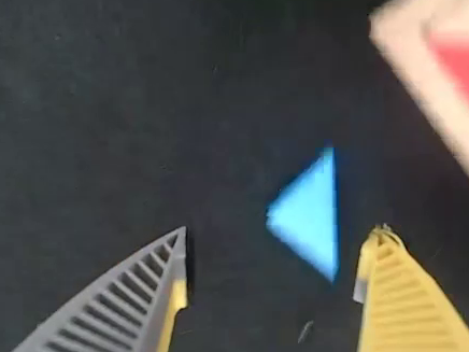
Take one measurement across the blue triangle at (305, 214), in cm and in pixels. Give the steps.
True size ≈ 2.7 cm
Edge pixels: (266, 216), (335, 214)
Size in pixels = √((335 - 266)² + (216 - 214)²) = 69 px
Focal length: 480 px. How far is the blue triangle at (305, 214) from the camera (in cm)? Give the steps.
Depth = focal length · true size / size in pixels = 480 · 2.7 / 69 = 18.8 cm
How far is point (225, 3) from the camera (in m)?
0.177
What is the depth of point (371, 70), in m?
0.173
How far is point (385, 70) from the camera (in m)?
0.172
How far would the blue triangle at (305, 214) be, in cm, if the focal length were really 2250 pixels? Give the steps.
Depth = focal length · true size / size in pixels = 2250 · 2.7 / 69 = 88.0 cm
